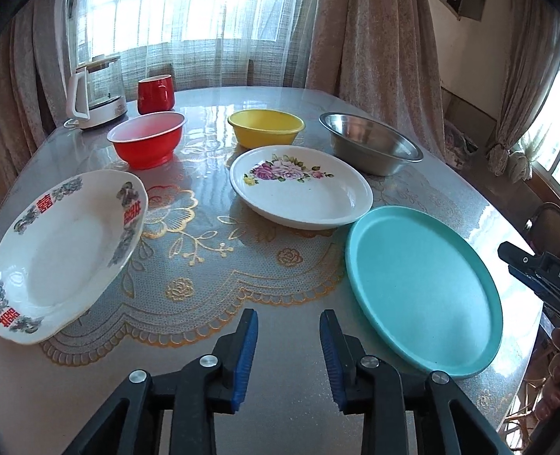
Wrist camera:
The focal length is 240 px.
- whats closer to the camera the spot at 306,191 or the spot at 403,378
- The spot at 403,378 sits closer.
- Guess how far the spot at 147,216 is from the lens. In millimeters, please.
- I'd estimate 216 mm.
- Which one is closer up, the spot at 119,304 or the spot at 418,388?
- The spot at 418,388, by the look of it.
- Is the spot at 309,61 set back farther from the camera than the spot at 433,99? (Y/N)
- N
